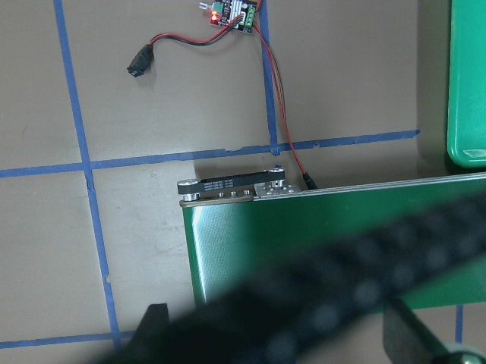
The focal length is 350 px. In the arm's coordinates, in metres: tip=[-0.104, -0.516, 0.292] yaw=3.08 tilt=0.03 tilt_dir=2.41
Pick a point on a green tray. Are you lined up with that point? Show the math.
Green tray: at (466, 130)
Spot straight below the gripper: (252, 208)
Gap right in the picture ≈ 0.273 m
Gap up in the picture ≈ 0.080 m
Picture right, in the arm's axes = (cos(yaw), sin(yaw)) = (cos(3.08), sin(3.08)) = (-0.998, 0.062)
Picture up, in the arm's axes = (-sin(yaw), cos(yaw)) = (-0.062, -0.998)
Move = gap right * picture right + gap up * picture up = 0.273 * (-0.998, 0.062) + 0.080 * (-0.062, -0.998) = (-0.277, -0.063) m
Target = tip + move = (-0.104, -0.516) + (-0.277, -0.063) = (-0.381, -0.579) m
Distance to move = sqrt((-0.277)^2 + (-0.063)^2) = 0.284 m
Lined up (within 0.02 m)? 0.284 >= 0.02, so no
